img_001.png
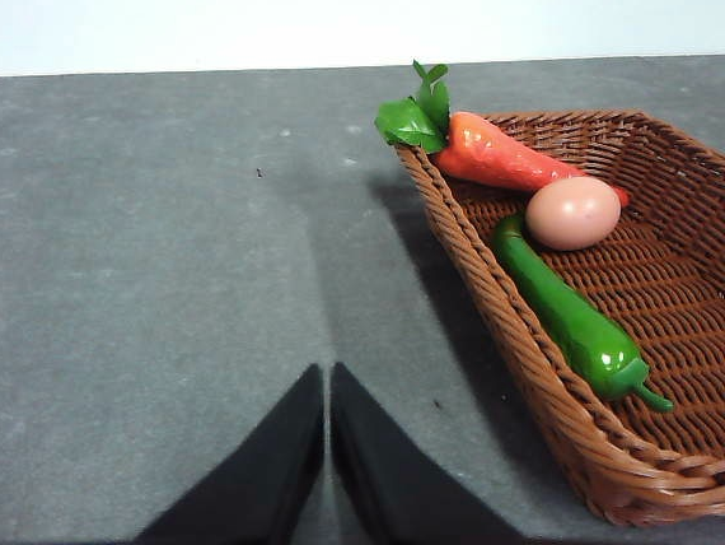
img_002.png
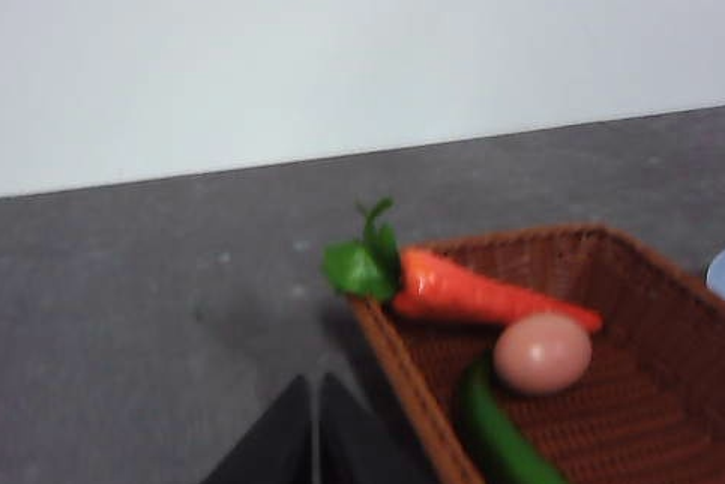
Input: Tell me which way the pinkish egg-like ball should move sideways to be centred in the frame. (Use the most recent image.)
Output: Left.
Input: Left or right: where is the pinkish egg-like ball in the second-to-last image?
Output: Right.
